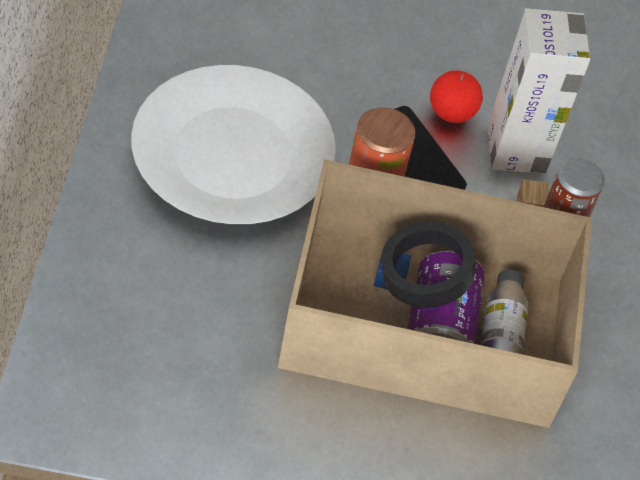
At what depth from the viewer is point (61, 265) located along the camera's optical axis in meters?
1.673

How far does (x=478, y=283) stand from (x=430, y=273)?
5.4cm

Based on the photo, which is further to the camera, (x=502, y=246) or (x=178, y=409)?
(x=502, y=246)

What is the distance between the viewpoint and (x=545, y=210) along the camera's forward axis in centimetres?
164.5

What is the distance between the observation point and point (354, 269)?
1713mm

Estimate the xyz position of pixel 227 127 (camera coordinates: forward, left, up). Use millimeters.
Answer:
(1810, 111, 135)

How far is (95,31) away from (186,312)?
984 mm

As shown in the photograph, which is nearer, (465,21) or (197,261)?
(197,261)

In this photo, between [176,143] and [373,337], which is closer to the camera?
[373,337]

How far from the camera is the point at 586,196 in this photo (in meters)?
1.651

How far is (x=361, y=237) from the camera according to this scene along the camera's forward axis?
1.740 m

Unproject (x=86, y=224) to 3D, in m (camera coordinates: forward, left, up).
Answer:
(1.709, 0.265, 0.018)

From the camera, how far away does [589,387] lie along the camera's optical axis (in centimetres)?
166.2

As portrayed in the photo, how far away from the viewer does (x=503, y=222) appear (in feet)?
5.485

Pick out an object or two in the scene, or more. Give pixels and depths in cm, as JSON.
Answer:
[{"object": "plate", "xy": [232, 144], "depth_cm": 179.6}]

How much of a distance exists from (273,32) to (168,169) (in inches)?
10.53

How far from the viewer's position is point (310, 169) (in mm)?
1775

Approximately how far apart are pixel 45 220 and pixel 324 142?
740mm
